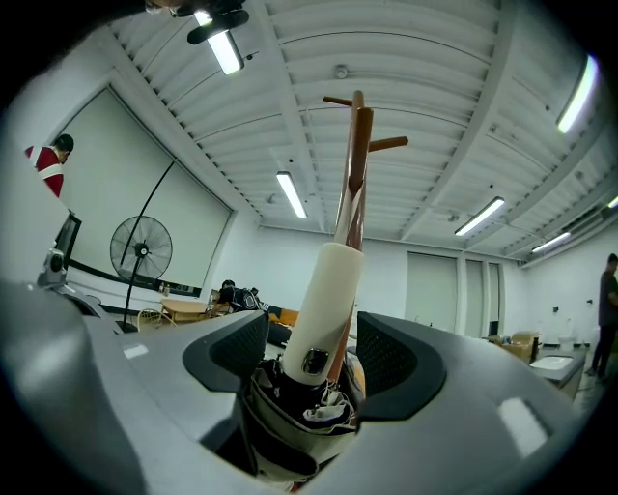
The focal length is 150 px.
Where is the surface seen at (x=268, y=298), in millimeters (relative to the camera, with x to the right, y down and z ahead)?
(-967, 1326, 3268)

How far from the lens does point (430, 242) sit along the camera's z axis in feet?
9.35

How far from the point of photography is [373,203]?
2.43m

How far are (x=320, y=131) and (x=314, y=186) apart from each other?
33.98 inches

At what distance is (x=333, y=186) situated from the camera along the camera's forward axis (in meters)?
2.28

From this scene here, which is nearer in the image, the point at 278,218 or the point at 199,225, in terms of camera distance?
the point at 199,225

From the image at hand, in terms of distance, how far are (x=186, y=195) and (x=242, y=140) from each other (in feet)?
4.74

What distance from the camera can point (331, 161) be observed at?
72.58 inches

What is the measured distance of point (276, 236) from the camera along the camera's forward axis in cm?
383.1

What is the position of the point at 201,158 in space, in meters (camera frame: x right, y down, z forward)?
(-1.885, -1.468, 1.981)

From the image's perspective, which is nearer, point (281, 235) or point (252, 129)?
point (252, 129)

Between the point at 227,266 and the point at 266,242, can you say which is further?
the point at 266,242

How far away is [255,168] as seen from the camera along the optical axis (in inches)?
88.11

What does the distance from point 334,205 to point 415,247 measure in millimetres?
2259

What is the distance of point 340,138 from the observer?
4.865 feet

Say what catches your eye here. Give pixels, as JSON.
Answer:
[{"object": "crumpled umbrella", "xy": [297, 428]}]

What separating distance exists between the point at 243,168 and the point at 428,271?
14.481ft

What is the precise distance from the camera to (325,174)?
81.90 inches
